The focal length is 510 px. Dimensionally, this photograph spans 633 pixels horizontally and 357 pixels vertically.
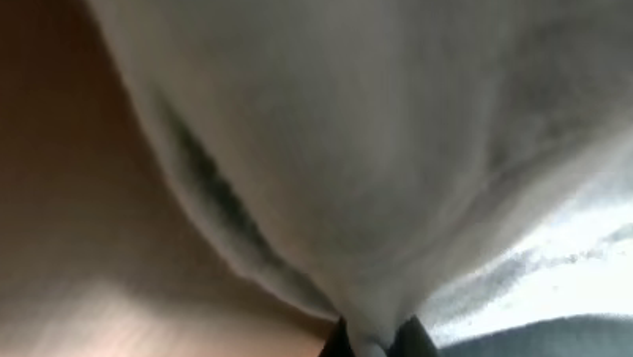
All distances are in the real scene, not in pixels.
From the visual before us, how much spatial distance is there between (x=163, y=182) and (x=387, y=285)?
1.74 inches

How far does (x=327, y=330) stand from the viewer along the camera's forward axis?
3.73 inches

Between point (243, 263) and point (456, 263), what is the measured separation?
40 millimetres

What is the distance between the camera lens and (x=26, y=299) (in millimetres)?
72

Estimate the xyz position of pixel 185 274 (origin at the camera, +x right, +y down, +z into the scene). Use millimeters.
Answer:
(-18, 14, 77)

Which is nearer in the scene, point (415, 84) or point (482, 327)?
point (415, 84)

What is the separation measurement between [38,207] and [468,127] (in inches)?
2.30

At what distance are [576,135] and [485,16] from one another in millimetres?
32

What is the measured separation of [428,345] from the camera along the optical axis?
7.6 centimetres

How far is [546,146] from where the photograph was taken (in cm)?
8.4

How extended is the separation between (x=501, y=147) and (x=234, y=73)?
0.04 meters

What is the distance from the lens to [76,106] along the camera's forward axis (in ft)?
0.20

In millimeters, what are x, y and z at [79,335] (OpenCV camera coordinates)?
(-33, 22, 78)

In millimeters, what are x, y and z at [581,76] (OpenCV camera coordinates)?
(43, -16, 77)

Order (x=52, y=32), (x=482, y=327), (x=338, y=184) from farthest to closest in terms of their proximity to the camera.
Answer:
(x=482, y=327), (x=338, y=184), (x=52, y=32)

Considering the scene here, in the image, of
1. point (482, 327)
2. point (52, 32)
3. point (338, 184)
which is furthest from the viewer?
point (482, 327)

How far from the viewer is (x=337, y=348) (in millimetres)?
76

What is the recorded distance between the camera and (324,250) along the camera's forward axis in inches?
3.27

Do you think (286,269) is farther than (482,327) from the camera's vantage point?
No

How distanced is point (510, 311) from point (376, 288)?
1.52 inches

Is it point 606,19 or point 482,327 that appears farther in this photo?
point 482,327

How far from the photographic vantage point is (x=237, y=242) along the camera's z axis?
77 millimetres

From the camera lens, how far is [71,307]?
7.5 cm
